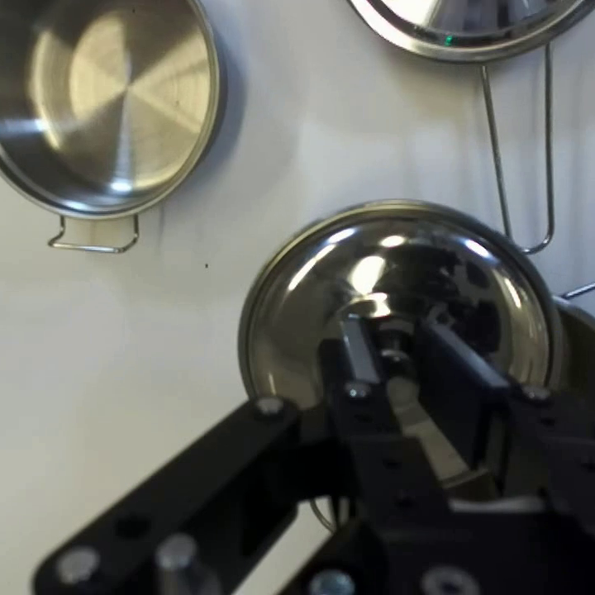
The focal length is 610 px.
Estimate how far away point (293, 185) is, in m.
0.252
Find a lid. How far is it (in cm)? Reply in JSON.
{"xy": [399, 259], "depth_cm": 17.9}
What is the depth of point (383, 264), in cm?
18.0
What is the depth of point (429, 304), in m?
0.181
